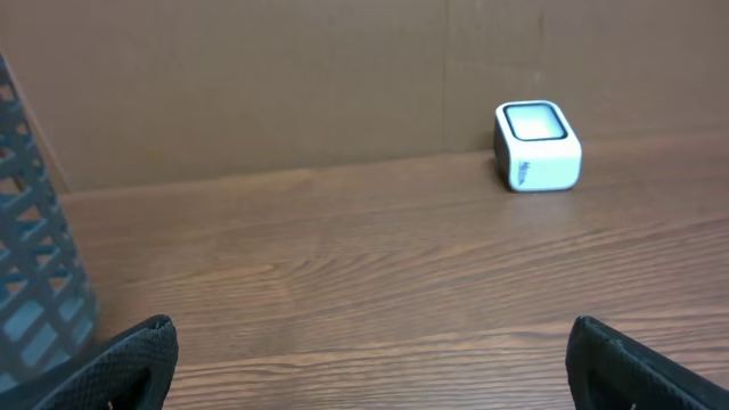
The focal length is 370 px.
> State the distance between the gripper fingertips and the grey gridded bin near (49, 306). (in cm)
25.7 cm.
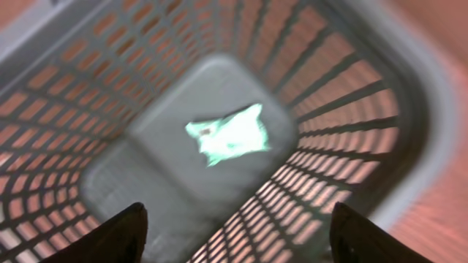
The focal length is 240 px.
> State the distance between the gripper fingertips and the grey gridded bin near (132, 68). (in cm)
25.7 cm.
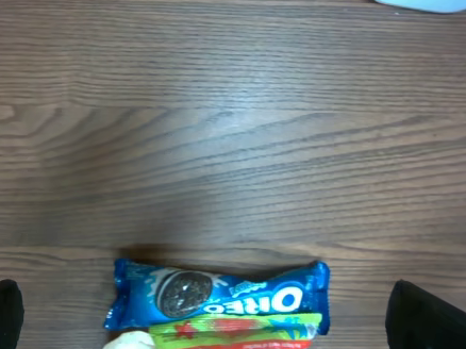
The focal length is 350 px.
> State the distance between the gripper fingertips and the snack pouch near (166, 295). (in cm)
19.7 cm.
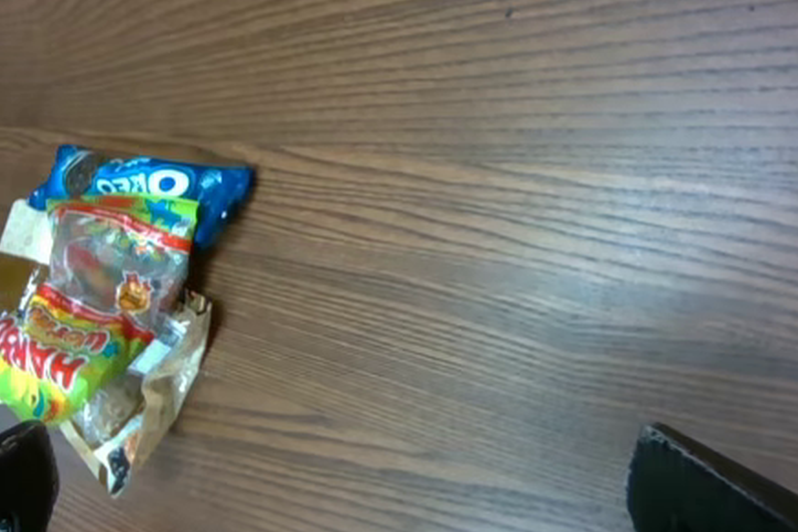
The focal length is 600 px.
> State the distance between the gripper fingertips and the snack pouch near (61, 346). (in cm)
31.6 cm.
